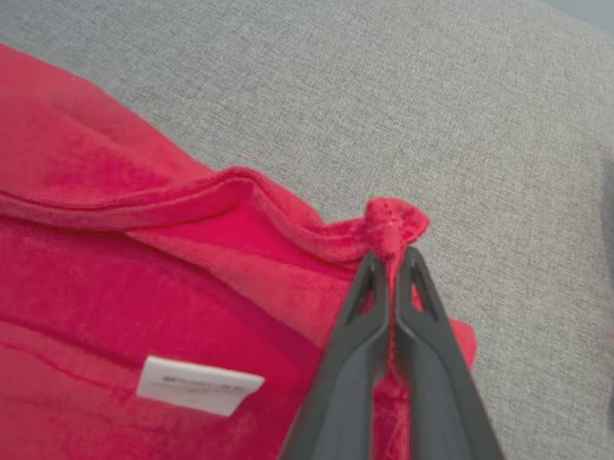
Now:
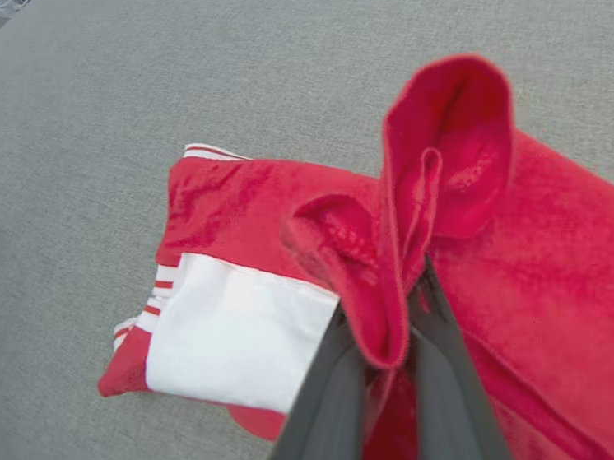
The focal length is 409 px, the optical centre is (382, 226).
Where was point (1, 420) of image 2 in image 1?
out of view
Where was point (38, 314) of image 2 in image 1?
out of view
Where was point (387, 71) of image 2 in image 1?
out of view
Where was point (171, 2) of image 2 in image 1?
out of view
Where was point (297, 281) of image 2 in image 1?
out of view
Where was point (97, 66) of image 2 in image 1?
out of view
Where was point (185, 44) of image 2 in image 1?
out of view
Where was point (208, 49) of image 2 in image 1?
out of view
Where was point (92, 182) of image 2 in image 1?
out of view
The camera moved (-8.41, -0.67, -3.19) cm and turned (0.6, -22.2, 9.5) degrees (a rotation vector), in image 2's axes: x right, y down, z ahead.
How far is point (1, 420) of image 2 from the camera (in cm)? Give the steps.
Match in image 1: out of view, so can't triangulate
Depth ≈ 23.6 cm
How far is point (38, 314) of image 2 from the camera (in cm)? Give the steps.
Match in image 1: out of view, so can't triangulate
Depth ≈ 25.9 cm
